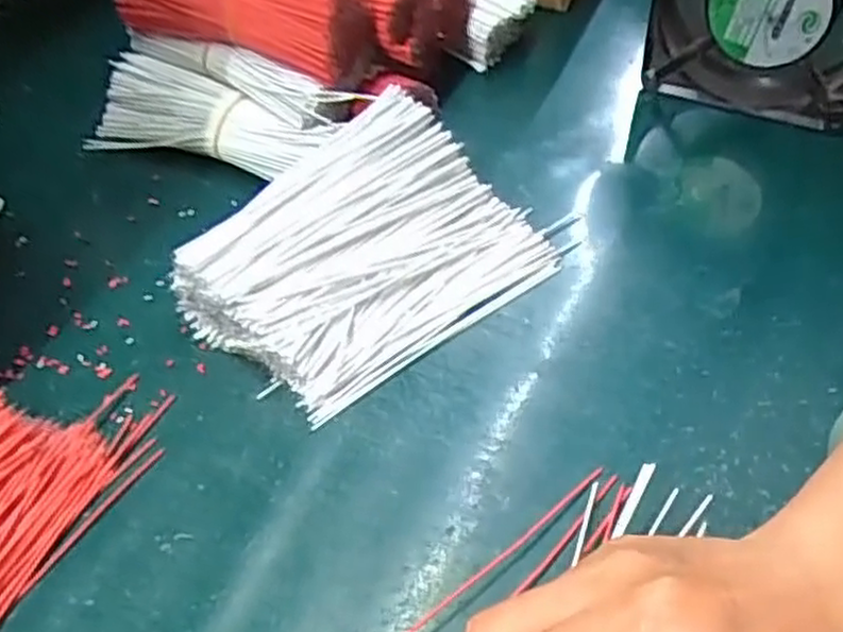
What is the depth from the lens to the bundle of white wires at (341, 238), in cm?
35.6
